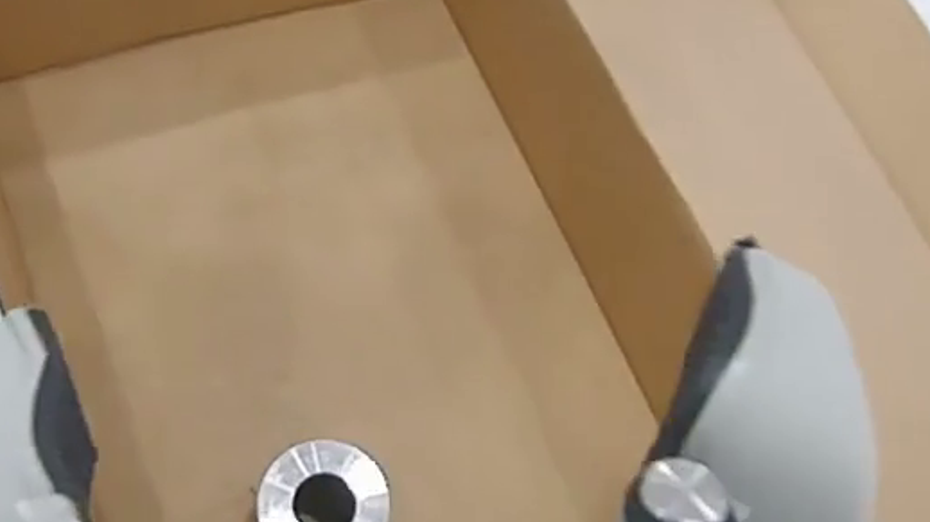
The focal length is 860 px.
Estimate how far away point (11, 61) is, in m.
0.316
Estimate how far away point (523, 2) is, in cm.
32.7
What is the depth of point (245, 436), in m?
0.293
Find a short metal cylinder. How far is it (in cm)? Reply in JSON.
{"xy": [325, 506], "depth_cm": 26.6}
